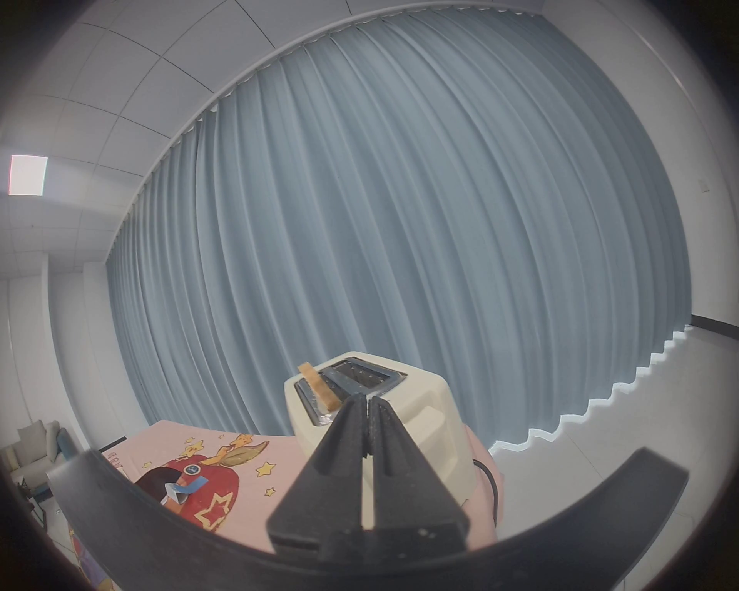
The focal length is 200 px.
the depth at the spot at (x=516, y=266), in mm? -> 679 mm.
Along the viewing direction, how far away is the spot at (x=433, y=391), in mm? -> 140 mm.
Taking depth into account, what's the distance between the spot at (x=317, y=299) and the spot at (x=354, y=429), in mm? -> 815 mm.
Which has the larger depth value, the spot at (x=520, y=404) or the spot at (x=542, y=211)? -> The spot at (x=520, y=404).
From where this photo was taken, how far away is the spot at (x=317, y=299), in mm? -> 851 mm.
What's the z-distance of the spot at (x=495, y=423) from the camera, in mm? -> 785 mm.
